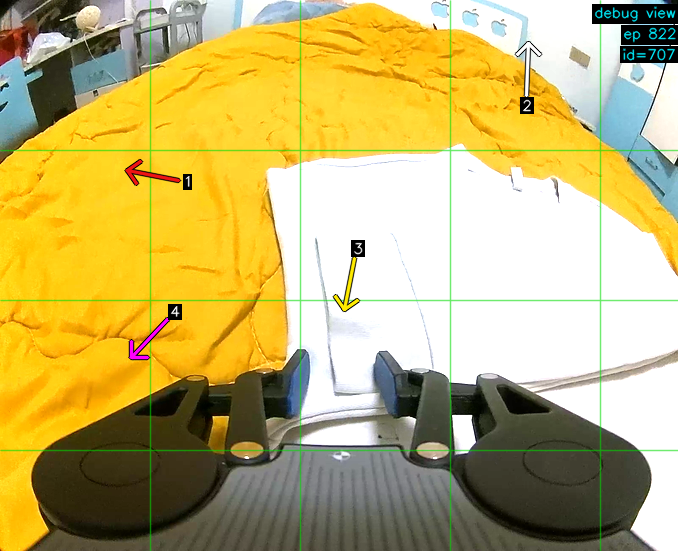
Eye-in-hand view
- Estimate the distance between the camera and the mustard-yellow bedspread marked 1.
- 0.248m
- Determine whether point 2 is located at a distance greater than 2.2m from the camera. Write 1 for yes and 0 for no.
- 0
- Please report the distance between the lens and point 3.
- 0.165m
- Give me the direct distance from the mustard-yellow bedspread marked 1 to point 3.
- 0.265m
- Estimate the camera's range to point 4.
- 0.135m
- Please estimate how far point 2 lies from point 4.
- 2.000m
